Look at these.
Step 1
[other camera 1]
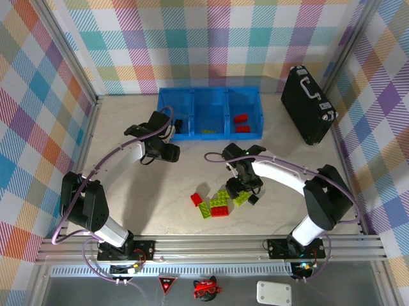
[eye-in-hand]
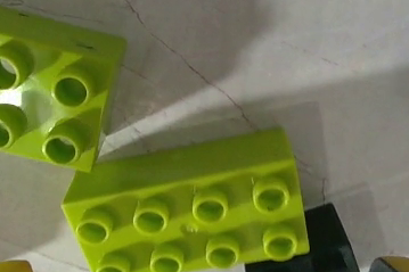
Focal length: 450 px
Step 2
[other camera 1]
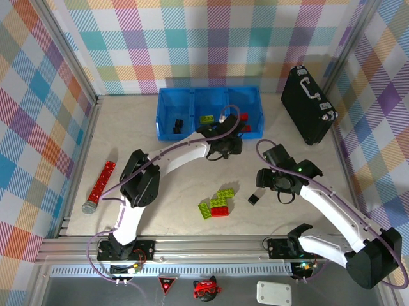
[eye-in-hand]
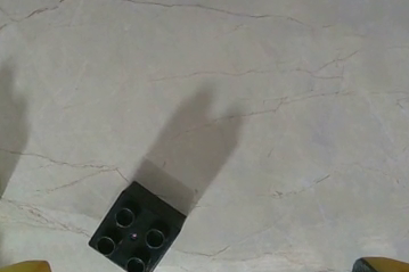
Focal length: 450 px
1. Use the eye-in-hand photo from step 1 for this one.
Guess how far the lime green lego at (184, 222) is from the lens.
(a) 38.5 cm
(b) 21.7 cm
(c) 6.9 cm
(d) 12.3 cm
d
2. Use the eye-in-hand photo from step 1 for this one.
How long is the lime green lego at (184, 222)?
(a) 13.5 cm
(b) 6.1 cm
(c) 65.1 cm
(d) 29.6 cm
b
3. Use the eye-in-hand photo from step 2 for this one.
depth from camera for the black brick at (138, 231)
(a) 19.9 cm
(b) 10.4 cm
a
